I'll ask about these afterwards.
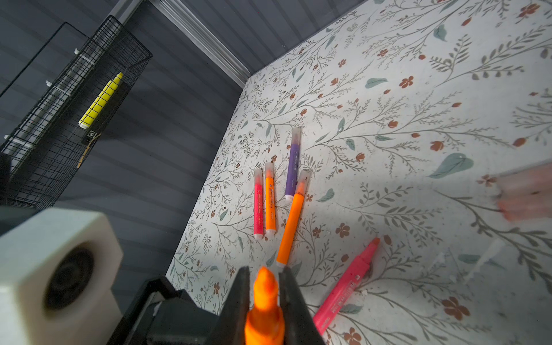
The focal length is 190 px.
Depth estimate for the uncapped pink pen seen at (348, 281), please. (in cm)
about 19.4 cm
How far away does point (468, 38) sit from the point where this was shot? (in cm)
about 22.1 cm
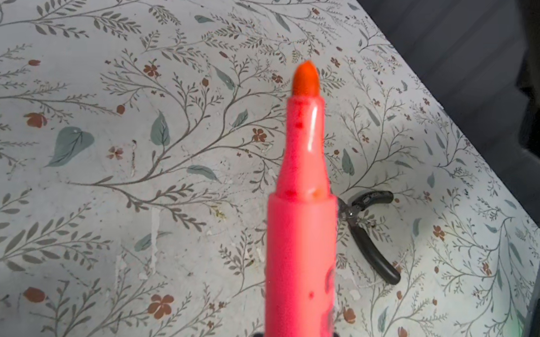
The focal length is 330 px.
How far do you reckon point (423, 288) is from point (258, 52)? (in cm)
about 29.2 cm
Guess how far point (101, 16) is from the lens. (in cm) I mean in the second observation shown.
about 29.4 cm
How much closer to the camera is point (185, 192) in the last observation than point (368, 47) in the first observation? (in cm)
8.4 cm
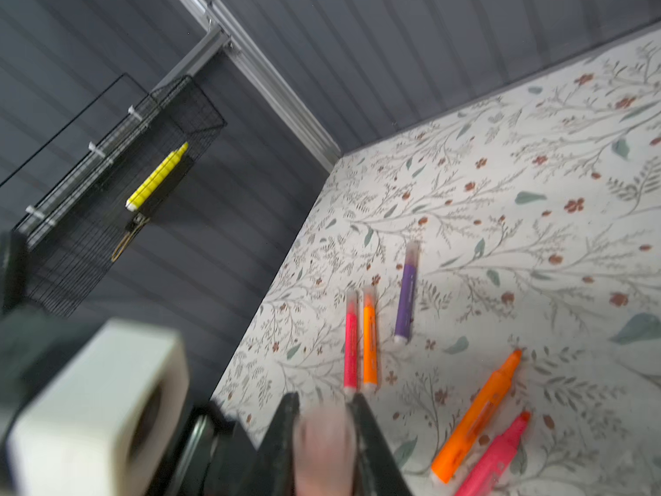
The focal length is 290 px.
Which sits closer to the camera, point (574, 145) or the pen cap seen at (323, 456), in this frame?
the pen cap seen at (323, 456)
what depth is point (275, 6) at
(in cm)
about 56.4 cm
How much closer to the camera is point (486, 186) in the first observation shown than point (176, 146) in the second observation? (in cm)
10.2 cm
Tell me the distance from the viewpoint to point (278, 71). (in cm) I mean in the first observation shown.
about 54.6 cm
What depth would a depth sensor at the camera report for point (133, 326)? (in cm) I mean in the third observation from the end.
about 10.8 cm
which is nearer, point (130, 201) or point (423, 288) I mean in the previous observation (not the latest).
point (130, 201)
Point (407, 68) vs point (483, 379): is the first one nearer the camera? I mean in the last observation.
no
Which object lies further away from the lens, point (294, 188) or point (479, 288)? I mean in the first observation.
point (294, 188)
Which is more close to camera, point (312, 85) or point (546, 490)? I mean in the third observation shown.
point (546, 490)
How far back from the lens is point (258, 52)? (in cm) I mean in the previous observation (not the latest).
about 38.0 cm
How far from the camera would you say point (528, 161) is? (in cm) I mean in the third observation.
about 35.9 cm
